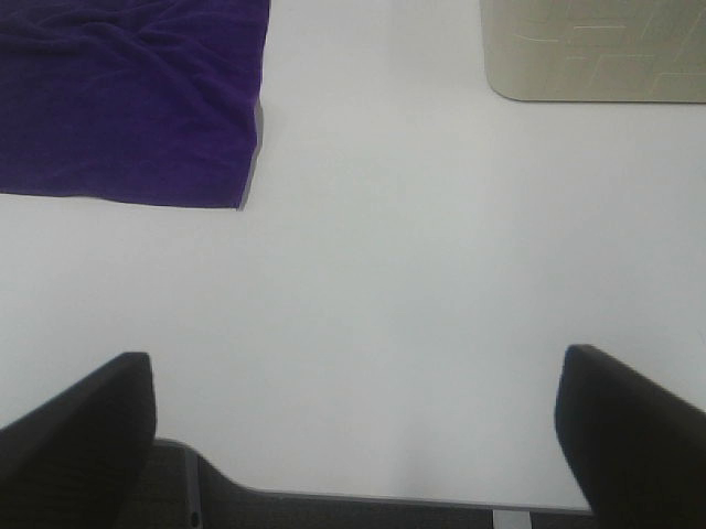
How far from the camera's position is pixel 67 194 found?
0.434 m

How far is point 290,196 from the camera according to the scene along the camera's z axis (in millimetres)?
426

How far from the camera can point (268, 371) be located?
352 millimetres

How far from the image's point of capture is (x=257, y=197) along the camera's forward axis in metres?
0.426

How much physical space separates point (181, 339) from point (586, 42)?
0.350 meters

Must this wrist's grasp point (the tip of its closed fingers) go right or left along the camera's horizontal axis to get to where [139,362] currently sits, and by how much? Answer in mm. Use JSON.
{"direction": "left", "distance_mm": 43}

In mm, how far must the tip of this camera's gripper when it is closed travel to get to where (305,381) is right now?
236

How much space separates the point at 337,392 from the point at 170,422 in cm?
10.3

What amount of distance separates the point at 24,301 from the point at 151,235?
94mm

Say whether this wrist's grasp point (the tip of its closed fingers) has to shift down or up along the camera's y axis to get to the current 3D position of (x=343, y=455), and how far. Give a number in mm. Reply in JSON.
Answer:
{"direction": "down", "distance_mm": 92}

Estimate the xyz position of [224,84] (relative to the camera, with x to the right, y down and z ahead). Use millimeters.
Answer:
(-110, -137, 472)

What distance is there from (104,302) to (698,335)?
15.49 inches

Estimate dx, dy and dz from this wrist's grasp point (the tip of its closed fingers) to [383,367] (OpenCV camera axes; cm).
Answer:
(1.9, 4.6, 23.1)

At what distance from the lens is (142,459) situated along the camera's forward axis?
0.370ft

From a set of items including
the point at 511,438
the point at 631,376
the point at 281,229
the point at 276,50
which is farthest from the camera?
the point at 276,50

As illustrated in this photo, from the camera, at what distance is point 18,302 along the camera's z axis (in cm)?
38.7

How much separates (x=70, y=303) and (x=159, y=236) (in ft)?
0.245

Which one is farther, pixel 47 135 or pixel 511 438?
pixel 47 135

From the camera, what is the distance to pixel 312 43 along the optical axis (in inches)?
20.49

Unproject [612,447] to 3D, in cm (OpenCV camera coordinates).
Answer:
(4.6, 3.6, 9.9)

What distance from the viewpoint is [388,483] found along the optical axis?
0.316 m

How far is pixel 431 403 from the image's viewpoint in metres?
0.338

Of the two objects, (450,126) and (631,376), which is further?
(450,126)

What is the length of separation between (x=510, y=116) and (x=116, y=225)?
0.325 metres

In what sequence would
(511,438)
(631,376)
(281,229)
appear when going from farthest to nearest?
1. (281,229)
2. (511,438)
3. (631,376)

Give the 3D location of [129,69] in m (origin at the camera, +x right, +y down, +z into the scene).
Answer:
(-0.189, -0.149, 0.472)

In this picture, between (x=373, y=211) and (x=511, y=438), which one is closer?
(x=511, y=438)
